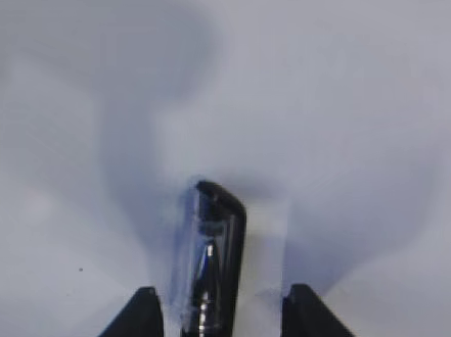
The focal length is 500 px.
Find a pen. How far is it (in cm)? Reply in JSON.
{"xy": [220, 214], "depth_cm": 12.0}
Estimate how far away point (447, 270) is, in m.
0.121
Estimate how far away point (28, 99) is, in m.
0.127
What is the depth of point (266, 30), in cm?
11.5
